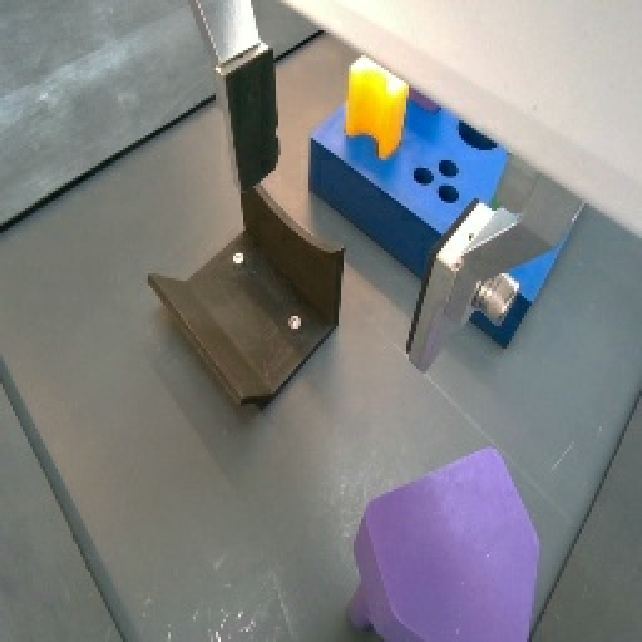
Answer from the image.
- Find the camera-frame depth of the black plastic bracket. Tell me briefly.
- Roughly 0.343 metres from the viewpoint.
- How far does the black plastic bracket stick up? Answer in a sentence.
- It's 0.062 metres tall.
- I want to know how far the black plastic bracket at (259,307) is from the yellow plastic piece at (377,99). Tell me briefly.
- Around 0.179 metres, point to point.
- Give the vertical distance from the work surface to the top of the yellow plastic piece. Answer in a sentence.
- Its top is 0.099 metres up.
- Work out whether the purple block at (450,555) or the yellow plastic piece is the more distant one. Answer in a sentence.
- That would be the yellow plastic piece.
